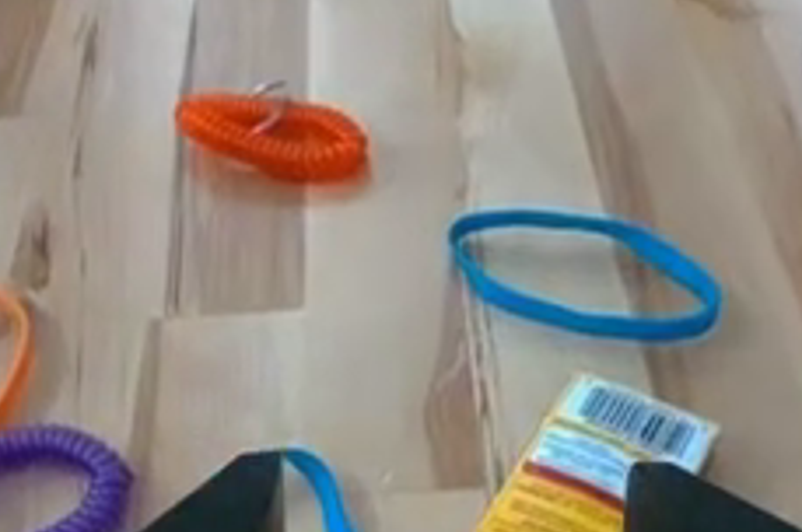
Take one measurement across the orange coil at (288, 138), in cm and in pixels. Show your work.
Physical size ≈ 6.4 cm
Opposite edges: (180, 108), (366, 160)
Apparent size = sqrt((366 - 180)^2 + (160 - 108)^2) = 193 px
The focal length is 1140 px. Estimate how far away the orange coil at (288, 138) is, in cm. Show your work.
Depth = focal length * physical size / apparent size = 1140 * 6.4 / 193 = 37.8 cm
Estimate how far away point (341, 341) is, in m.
0.30
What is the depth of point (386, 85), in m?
0.38
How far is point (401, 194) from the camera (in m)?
0.34
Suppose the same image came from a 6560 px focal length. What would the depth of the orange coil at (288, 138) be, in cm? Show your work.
Depth = focal length * physical size / apparent size = 6560 * 6.4 / 193 = 217.5 cm
